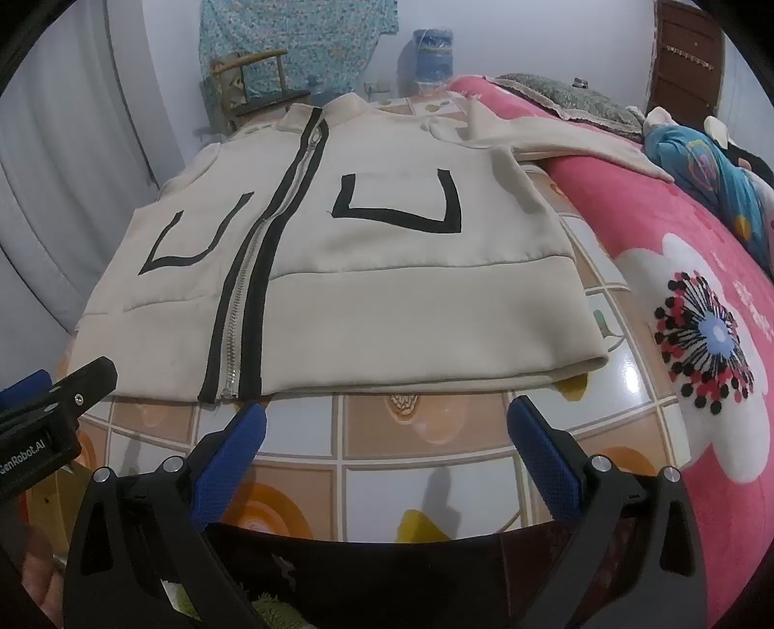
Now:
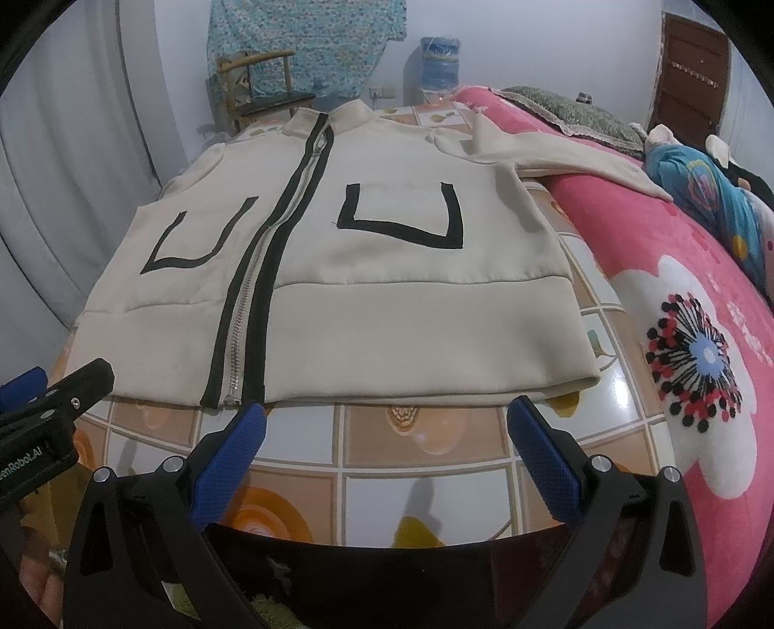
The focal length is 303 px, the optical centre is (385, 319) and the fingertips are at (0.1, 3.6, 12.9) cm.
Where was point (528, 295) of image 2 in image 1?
[529, 276]
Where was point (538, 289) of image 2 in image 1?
[540, 269]
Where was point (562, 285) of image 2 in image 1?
[564, 265]
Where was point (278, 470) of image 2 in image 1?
[277, 464]
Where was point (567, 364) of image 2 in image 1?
[572, 345]
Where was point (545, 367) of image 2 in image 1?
[550, 350]
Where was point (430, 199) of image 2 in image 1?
[427, 185]
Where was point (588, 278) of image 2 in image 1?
[592, 258]
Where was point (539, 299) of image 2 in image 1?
[541, 280]
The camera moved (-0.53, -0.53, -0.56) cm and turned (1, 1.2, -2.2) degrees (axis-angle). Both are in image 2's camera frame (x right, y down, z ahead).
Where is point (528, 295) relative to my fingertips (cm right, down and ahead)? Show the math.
Same point in image 1: (529, 276)
Lens distortion: small
With the camera's turn undone = (529, 276) rotated by (-1, -1.2, 2.2) degrees = (522, 287)
Parallax in y = 287 - 295 = -8 px, too small to triangulate
Estimated depth ≈ 20.2 cm
Right of the camera ≈ 10.4 cm
Down from the camera ≈ -1.8 cm
From the fingertips = (right, down, depth) - fingertips = (10.4, -1.8, 20.2) - (0.1, 3.6, 12.9) = (10.3, -5.4, 7.3) cm
If I closed now, would that point be between the fingertips? no
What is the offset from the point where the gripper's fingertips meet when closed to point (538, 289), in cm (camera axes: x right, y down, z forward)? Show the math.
Same point in image 1: (540, 269)
Lens distortion: too large to triangulate
Estimated depth ≈ 20.2 cm
Right of the camera ≈ 11.3 cm
Down from the camera ≈ -2.3 cm
From the fingertips = (right, down, depth) - fingertips = (11.3, -2.3, 20.2) - (0.1, 3.6, 12.9) = (11.2, -5.9, 7.3) cm
If I closed now, would that point be between the fingertips? no
